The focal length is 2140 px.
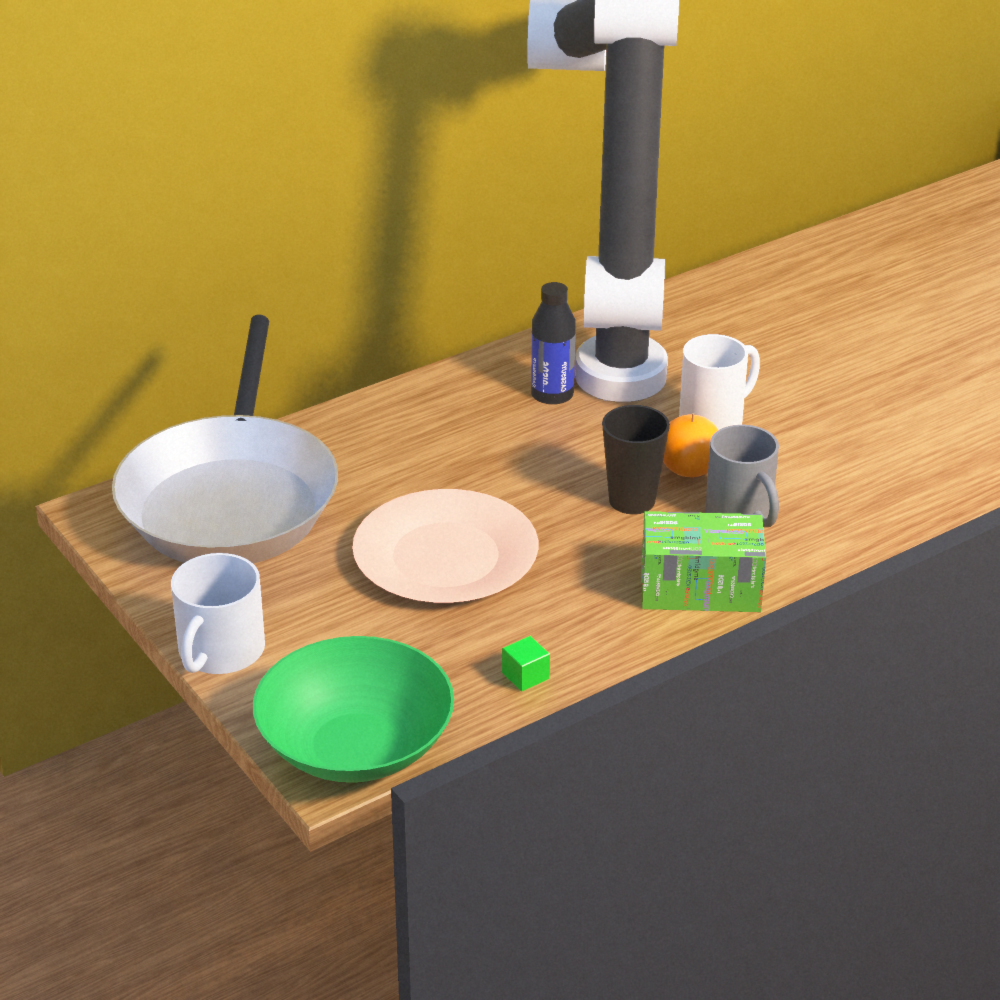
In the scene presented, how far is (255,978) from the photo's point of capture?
2.57 meters

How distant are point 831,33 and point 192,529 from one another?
1.30 meters

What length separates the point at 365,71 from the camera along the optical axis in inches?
102.61

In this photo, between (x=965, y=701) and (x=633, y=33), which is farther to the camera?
(x=633, y=33)

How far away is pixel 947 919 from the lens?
2313 millimetres

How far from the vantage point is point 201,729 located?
115.12 inches

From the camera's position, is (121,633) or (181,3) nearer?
(181,3)

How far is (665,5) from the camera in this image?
7.445 ft

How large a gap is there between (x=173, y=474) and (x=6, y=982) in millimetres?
683

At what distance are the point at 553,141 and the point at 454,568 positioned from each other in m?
0.83

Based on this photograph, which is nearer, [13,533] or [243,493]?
[243,493]

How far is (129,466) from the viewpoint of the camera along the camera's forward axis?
2308mm

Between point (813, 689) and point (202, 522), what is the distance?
71.1 centimetres

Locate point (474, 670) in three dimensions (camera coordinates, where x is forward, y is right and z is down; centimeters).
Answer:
(209.8, -2.5, 16.7)

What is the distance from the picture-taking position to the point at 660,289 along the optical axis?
94.69 inches

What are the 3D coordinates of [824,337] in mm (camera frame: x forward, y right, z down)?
(2592, 393, -197)

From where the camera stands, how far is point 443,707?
1993 millimetres
